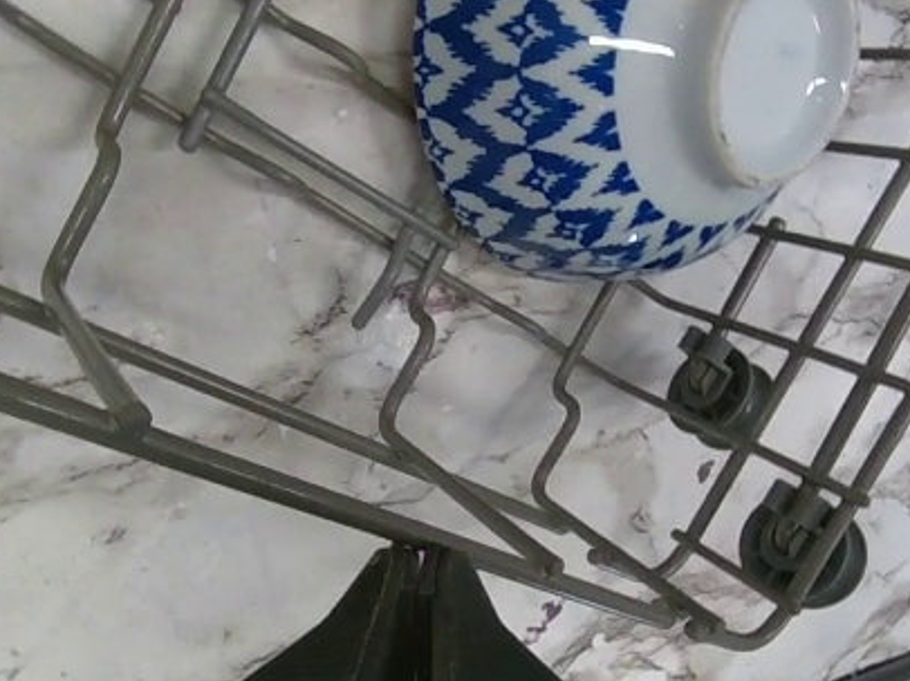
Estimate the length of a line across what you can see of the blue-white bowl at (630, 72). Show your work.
Actual size ≈ 9.5 cm
Edge pixels: (418, 94), (846, 94)
Size in the image = 846 - 418 = 428 px
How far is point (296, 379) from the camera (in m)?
0.228
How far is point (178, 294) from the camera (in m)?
0.203
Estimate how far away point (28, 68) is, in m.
0.171
